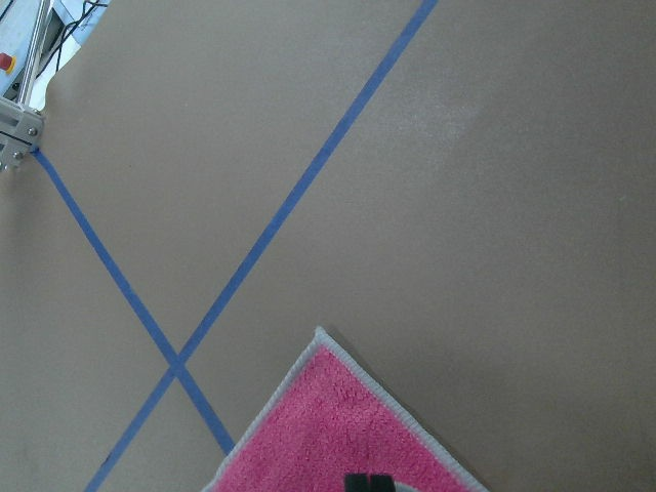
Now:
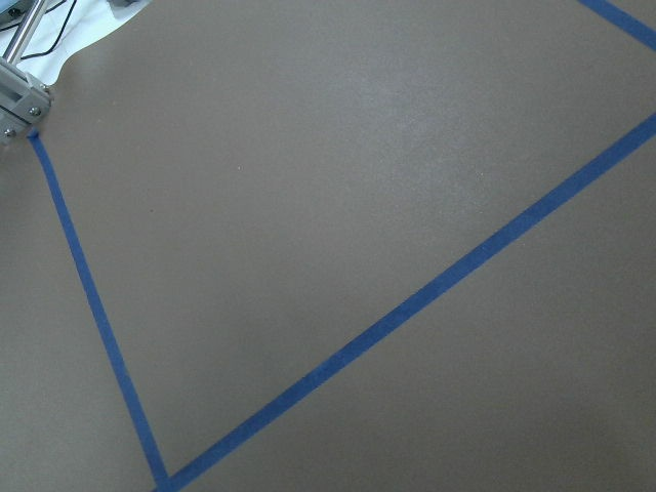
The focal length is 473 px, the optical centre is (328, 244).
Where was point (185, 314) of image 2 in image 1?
[167, 229]
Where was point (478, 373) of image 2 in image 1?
[390, 171]
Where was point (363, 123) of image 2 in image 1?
[270, 28]
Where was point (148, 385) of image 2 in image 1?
[150, 294]
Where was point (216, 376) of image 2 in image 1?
[198, 264]
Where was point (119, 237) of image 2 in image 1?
[110, 196]
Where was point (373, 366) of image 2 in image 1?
[311, 202]
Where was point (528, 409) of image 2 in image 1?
[433, 180]
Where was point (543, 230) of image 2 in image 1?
[419, 41]
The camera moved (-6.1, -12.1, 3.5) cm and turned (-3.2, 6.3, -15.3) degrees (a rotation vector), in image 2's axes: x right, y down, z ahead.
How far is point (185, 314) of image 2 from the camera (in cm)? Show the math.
Match in image 1: (167, 229)
Lens distortion: small
Without the rotation = (167, 229) rotated by (3.2, -6.3, 15.3) degrees = (120, 150)
Parallax in y = 150 - 314 = -164 px
Pixels from centre = 150 - 244 = -94 px
Depth = (focal length * move down - pixels from centre * move ahead) / parallax = (473 * (-12.1) - (-94) * 3.5) / (-164) = (-5723.3 - (-329)) / (-164) = -5394.3 / (-164) = 32.9 cm
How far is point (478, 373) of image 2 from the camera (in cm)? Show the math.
Match in image 1: (390, 171)
Lens distortion: small
Without the rotation = (390, 171) rotated by (3.2, -6.3, 15.3) degrees = (359, 157)
Parallax in y = 157 - 373 = -216 px
Pixels from centre = 157 - 244 = -87 px
Depth = (focal length * move down - pixels from centre * move ahead) / parallax = (473 * (-12.1) - (-87) * 3.5) / (-216) = (-5723.3 - (-304.5)) / (-216) = -5418.8 / (-216) = 25.1 cm
